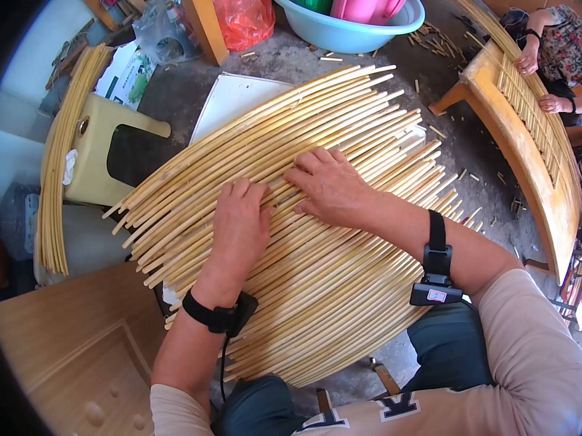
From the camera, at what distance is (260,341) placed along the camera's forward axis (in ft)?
1.119

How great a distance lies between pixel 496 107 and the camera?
0.327 metres

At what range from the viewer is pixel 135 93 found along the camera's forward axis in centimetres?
53.1

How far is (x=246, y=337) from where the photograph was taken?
34.2cm

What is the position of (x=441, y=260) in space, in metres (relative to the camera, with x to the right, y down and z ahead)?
(0.172, 0.051, 0.211)

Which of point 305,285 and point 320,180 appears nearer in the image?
point 320,180

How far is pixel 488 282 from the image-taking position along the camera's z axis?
0.187m

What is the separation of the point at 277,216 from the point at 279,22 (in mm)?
743

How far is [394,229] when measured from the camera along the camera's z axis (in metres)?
0.239

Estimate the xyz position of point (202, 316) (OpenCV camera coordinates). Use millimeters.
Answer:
(-108, 116, 235)

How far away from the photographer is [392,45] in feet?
1.861

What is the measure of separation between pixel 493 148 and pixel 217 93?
97.6cm

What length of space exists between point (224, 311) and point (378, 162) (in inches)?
12.44

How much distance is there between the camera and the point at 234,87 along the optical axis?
1.114ft

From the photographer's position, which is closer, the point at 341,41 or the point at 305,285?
the point at 305,285

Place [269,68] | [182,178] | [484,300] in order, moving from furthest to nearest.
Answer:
1. [269,68]
2. [182,178]
3. [484,300]

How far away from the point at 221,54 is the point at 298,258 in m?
0.626

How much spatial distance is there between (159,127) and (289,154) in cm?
46.9

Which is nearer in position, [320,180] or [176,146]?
[320,180]

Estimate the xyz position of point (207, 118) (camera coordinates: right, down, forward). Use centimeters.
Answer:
(-15.0, -17.1, 34.1)

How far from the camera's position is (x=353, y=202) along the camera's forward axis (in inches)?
10.05

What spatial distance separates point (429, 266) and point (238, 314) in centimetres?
25.9

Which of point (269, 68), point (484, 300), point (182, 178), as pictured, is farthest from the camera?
point (269, 68)
